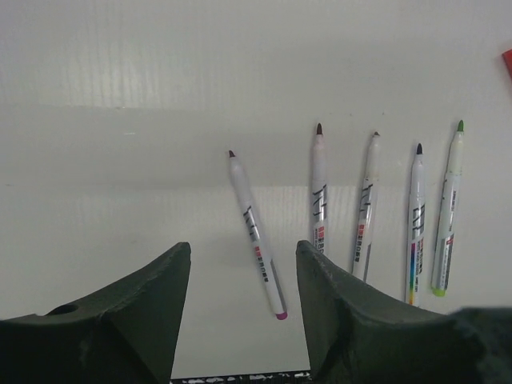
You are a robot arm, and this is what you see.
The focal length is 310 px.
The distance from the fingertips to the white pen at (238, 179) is 6.2cm.
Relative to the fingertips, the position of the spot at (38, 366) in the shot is lower.
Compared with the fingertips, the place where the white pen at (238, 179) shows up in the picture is higher.
